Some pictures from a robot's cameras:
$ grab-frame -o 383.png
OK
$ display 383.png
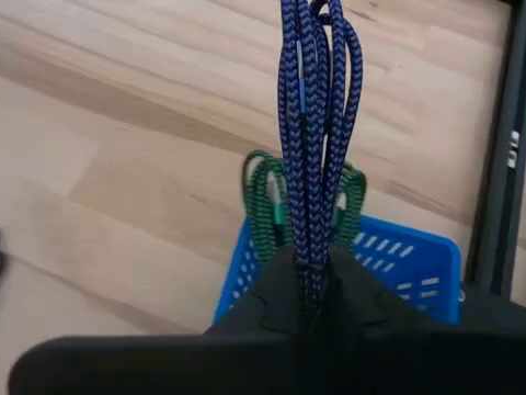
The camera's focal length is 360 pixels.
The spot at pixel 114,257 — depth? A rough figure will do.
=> roughly 9in
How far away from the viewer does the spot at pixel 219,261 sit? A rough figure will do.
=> roughly 9in
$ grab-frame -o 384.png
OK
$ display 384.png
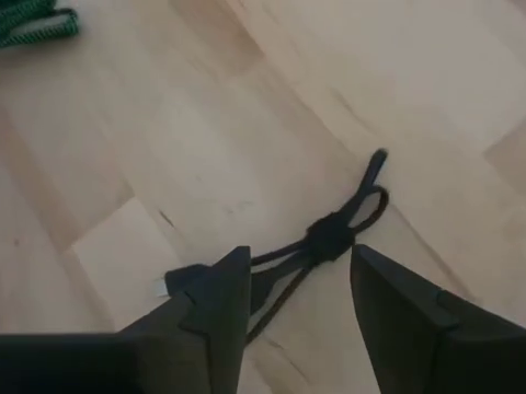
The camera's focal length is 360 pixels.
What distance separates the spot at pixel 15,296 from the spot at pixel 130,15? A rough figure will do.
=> roughly 6in
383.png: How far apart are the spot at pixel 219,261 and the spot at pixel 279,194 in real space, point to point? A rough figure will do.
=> roughly 3in
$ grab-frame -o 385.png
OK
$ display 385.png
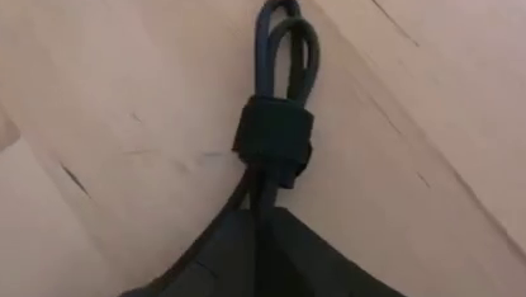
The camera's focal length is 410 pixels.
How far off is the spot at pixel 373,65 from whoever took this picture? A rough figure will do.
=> roughly 4in
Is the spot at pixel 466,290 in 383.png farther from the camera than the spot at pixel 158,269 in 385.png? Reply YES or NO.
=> YES
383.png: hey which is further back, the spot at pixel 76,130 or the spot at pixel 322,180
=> the spot at pixel 76,130
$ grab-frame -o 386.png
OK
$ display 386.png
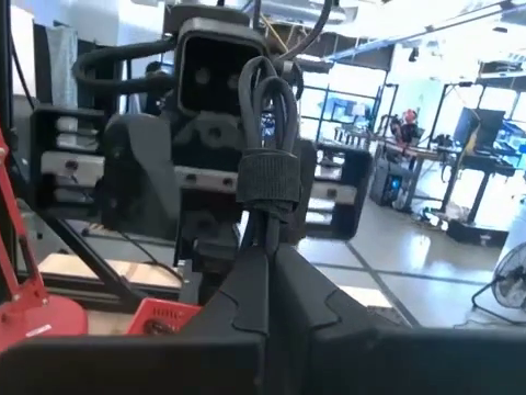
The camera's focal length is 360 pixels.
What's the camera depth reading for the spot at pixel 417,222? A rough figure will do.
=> roughly 183in
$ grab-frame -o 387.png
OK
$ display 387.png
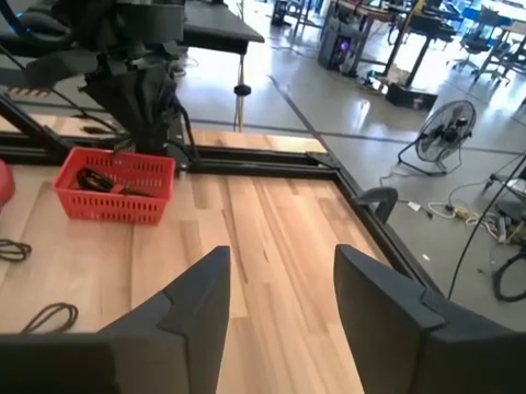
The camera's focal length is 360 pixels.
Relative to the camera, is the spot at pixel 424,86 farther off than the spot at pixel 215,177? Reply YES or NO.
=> YES
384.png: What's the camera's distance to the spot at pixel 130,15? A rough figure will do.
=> roughly 8in
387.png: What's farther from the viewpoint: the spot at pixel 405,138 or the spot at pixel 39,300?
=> the spot at pixel 405,138
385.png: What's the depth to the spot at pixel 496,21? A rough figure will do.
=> roughly 4in
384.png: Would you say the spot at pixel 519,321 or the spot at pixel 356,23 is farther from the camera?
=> the spot at pixel 356,23
